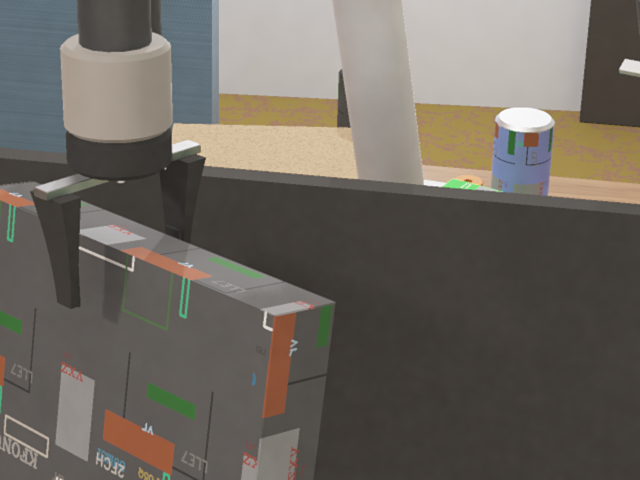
Is the can at column 522, row 151 more than 100 centimetres from where the picture was taken?
Yes
between the point at column 264, row 121 and the point at column 249, row 148 which is further from camera
point at column 264, row 121
Tell me how far into the scene the point at column 224, row 112 sits, measured from the camera. Answer in centimetres.
451
Which object, the point at column 210, row 423 or the point at column 601, row 152, has more distance to the camera?
point at column 601, row 152
